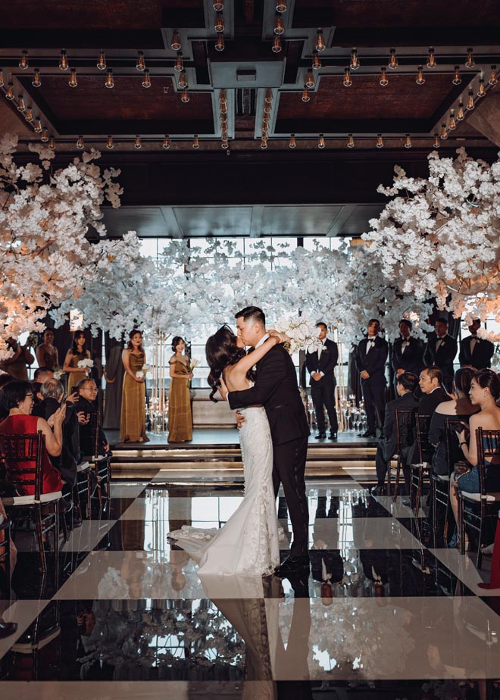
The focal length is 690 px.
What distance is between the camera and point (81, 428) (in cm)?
731

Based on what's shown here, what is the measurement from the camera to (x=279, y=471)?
15.7 ft

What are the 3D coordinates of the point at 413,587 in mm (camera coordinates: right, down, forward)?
(1012, 1472, 4258)

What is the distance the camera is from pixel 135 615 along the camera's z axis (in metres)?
3.81

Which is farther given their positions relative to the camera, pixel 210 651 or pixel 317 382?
pixel 317 382

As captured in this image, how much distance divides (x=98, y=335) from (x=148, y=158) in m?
5.65

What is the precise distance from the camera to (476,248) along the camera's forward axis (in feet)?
25.6

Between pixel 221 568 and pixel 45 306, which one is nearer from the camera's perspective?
pixel 221 568

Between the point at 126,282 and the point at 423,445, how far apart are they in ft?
25.3

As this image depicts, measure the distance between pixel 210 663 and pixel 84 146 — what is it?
793 cm

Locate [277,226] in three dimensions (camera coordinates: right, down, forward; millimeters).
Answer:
(528, -2364, 13117)

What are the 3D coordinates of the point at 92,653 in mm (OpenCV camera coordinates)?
(-750, 1447, 3277)

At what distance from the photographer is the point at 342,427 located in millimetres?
13023

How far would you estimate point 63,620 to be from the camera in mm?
3729

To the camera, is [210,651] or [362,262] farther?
[362,262]

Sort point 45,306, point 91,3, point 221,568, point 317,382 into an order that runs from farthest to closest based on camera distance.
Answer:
point 317,382 → point 45,306 → point 91,3 → point 221,568

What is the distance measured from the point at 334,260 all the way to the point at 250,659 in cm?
1068

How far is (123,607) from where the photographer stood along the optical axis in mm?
3945

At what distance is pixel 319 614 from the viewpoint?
3795 mm

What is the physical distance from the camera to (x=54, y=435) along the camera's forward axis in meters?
5.34

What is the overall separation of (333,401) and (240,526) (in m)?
7.05

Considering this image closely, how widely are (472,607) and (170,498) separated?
4269 millimetres

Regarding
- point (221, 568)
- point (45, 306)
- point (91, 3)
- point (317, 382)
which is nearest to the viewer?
point (221, 568)
